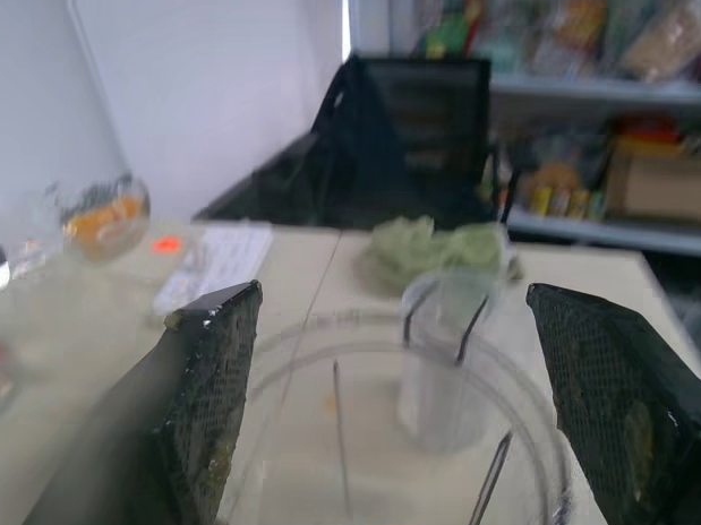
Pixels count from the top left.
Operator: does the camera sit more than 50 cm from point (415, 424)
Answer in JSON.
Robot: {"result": false}
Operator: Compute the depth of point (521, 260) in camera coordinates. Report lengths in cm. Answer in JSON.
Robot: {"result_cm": 56.3}
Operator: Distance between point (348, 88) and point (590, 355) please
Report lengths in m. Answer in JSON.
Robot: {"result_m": 1.130}
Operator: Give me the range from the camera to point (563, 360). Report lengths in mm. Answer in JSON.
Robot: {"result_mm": 87}
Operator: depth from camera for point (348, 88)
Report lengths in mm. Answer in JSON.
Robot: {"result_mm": 1113}
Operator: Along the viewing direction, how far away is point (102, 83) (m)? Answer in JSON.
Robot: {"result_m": 0.800}
